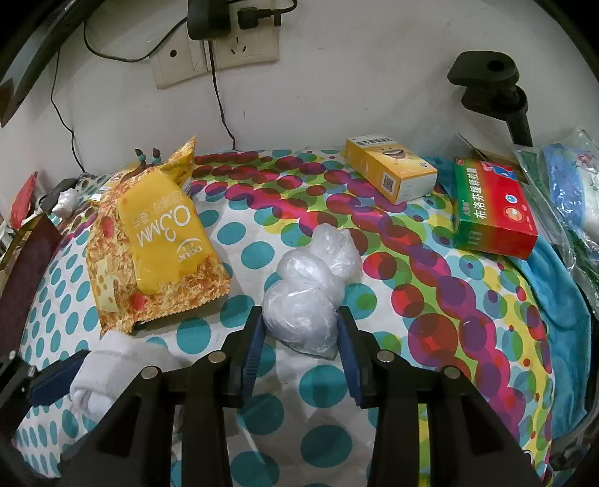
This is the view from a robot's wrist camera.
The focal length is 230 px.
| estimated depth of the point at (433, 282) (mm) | 138 |
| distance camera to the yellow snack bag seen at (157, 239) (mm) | 122 |
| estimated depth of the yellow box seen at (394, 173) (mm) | 174 |
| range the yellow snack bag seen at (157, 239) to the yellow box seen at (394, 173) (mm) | 182 |
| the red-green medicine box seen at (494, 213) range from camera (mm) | 130 |
